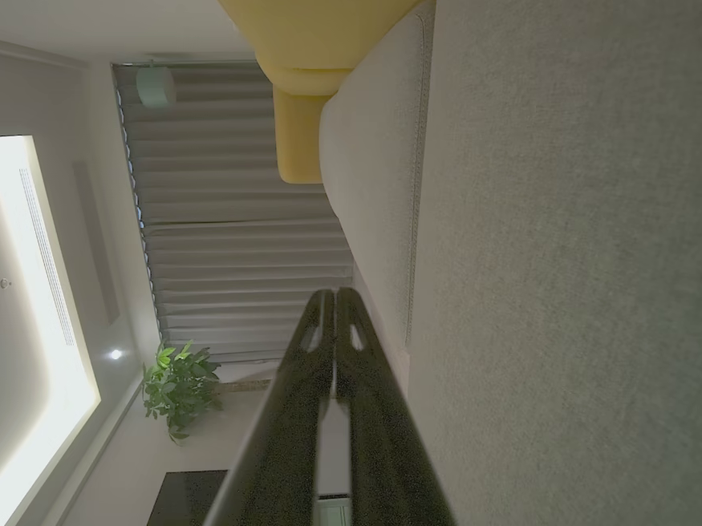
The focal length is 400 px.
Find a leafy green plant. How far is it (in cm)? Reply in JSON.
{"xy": [179, 386], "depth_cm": 333.0}
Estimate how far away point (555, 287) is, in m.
0.177
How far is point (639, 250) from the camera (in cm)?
13.4
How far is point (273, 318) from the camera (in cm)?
413.8
